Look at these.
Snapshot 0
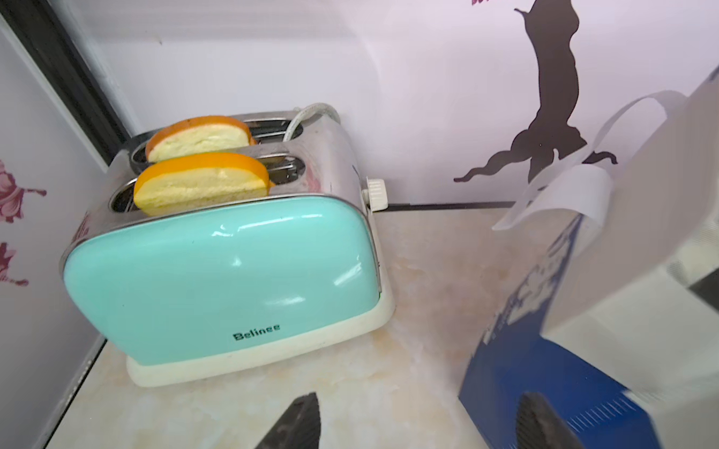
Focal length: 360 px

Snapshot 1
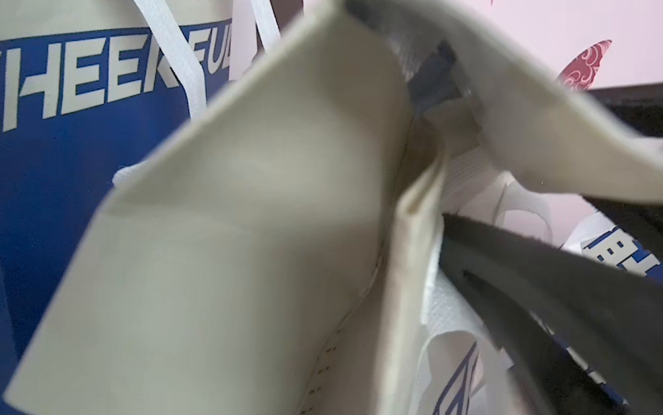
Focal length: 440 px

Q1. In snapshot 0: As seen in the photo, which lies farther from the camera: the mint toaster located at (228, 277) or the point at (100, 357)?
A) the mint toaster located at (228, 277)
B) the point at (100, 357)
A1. B)

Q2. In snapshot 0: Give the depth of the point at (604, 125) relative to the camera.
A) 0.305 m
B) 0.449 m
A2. B)

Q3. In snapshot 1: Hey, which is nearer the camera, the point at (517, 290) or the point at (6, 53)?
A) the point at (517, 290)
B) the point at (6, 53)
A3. A)

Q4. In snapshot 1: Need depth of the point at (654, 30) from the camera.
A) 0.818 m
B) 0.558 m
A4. B)

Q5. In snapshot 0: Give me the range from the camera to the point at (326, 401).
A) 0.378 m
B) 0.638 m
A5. A)

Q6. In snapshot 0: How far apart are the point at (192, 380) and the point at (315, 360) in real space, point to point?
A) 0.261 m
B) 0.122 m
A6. B)

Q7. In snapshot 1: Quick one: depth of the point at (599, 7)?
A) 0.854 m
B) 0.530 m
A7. B)

